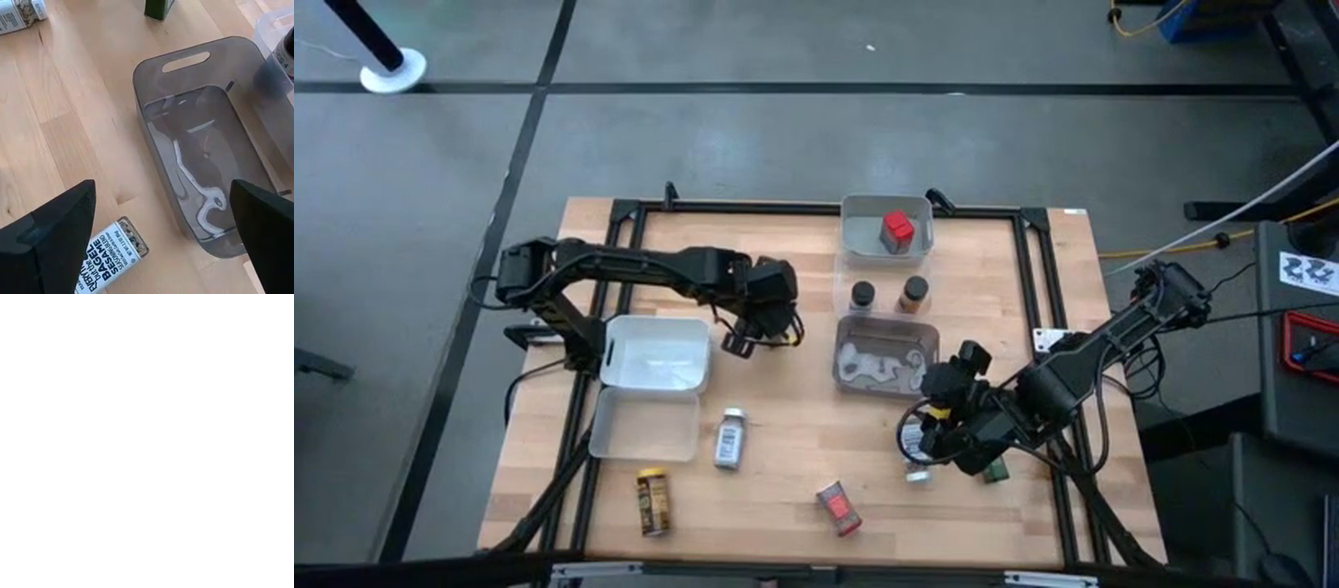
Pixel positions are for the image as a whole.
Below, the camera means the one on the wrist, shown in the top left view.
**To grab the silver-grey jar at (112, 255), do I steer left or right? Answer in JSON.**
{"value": "left"}

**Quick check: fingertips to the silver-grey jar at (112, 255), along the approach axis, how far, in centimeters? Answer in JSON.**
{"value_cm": 9.6}

